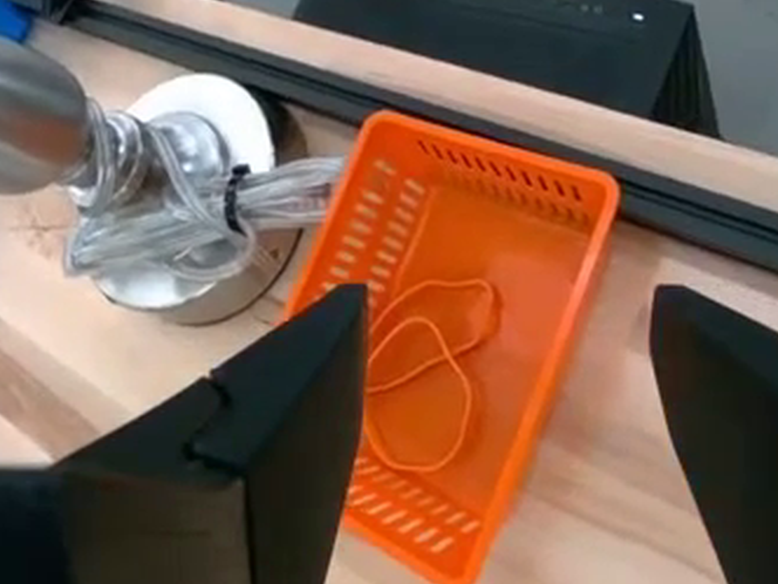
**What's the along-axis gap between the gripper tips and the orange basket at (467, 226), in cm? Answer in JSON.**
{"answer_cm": 22.5}

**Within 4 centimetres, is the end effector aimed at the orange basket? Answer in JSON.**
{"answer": false}

